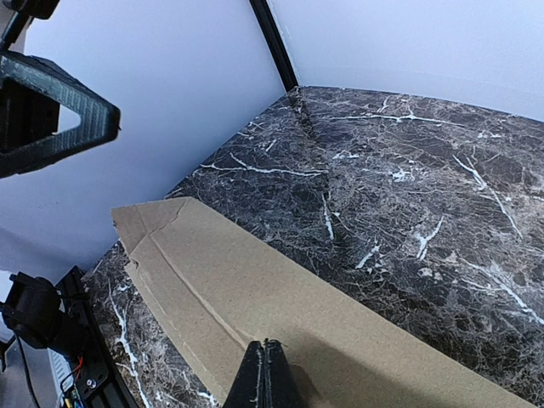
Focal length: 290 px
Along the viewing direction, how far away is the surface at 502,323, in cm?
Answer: About 19.9 cm.
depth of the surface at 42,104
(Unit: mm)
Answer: About 114 mm.
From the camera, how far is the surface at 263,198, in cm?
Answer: About 46.0 cm.
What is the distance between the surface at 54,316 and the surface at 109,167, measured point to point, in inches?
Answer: About 12.6 in.
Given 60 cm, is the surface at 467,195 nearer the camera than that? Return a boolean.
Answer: True
